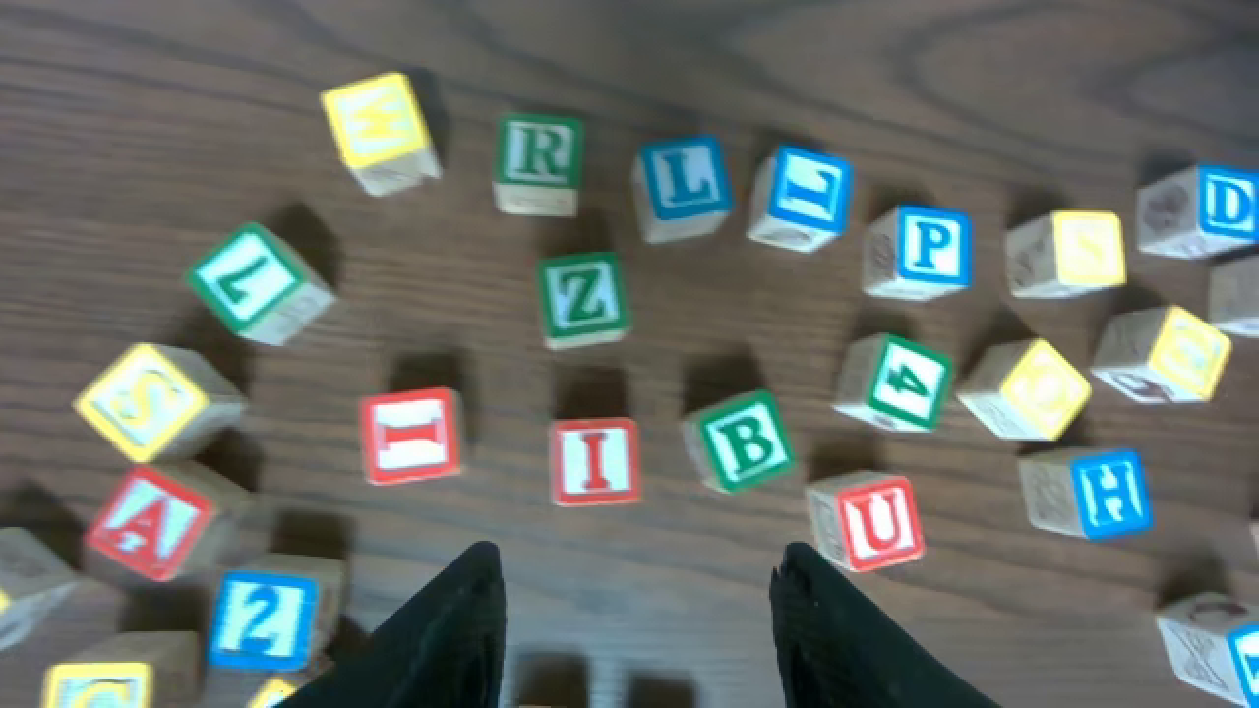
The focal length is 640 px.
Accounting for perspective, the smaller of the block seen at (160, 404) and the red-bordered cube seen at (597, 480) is the red-bordered cube.
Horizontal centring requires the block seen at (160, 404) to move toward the right.
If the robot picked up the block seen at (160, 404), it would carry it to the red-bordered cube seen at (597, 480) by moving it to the right in the frame.
